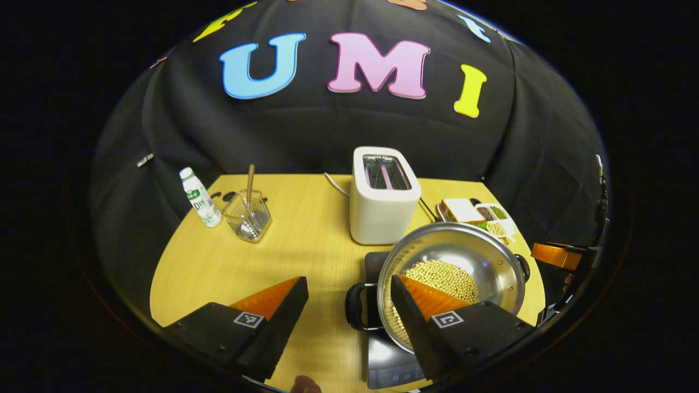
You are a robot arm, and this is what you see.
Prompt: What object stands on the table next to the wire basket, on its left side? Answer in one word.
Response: Bottle

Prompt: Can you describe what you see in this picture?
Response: A fisheye view shows two dark gripper jaws with orange tips over a wooden table holding a white toaster, a metal pan of small yellowish beads or beans, a wire basket and a white bottle, with colourful letters on a black curtain behind.

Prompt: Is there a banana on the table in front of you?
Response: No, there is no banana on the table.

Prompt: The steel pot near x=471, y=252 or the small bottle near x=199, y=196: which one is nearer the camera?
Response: The steel pot.

